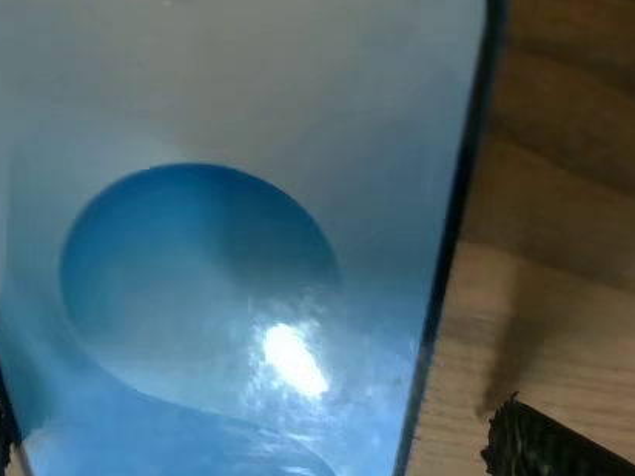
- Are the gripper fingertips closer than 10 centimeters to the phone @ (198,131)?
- yes
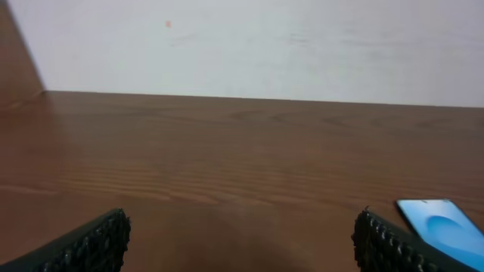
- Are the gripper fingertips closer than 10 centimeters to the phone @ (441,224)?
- no
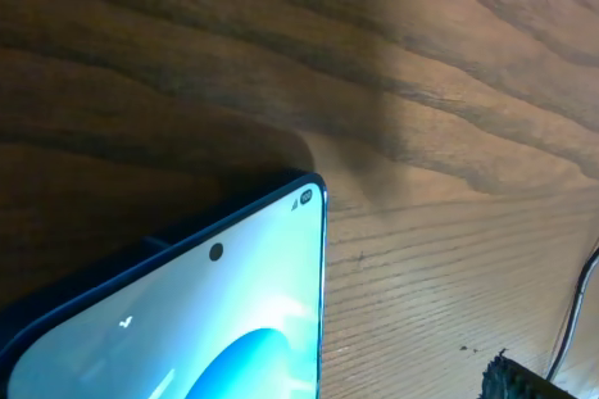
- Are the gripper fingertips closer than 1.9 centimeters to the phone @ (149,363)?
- no
